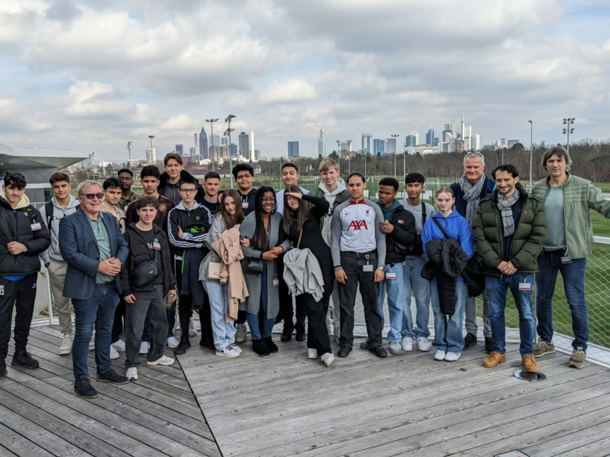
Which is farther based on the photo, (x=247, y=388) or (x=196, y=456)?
(x=247, y=388)

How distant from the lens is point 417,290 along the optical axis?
4.80 m

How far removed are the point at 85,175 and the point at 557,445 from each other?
6843 centimetres

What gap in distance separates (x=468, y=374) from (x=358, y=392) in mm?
1060

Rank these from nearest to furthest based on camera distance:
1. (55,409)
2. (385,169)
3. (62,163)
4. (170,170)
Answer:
(55,409) → (170,170) → (62,163) → (385,169)

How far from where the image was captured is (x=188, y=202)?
4.70 metres

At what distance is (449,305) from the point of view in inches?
177

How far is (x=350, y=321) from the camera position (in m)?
4.71

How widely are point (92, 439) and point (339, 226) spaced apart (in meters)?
2.73

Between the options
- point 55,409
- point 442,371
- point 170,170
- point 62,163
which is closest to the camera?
point 55,409

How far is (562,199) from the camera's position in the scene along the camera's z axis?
4317 millimetres

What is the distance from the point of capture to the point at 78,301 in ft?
12.0

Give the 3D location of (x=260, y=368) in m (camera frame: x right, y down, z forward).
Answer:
(-0.41, 1.30, 4.38)

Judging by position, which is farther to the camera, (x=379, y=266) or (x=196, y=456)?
(x=379, y=266)

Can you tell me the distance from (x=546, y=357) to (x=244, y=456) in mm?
3114

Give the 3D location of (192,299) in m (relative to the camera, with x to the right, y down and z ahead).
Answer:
(-1.14, 0.72, 4.75)

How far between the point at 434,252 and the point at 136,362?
288 centimetres

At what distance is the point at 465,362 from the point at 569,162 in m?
2.05

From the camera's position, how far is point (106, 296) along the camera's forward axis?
151 inches

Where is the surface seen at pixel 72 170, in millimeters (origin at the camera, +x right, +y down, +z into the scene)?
(-38571, -9571, 77397)

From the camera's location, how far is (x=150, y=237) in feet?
13.5

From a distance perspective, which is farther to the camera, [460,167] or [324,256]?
[460,167]

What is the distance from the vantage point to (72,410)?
3.56 metres
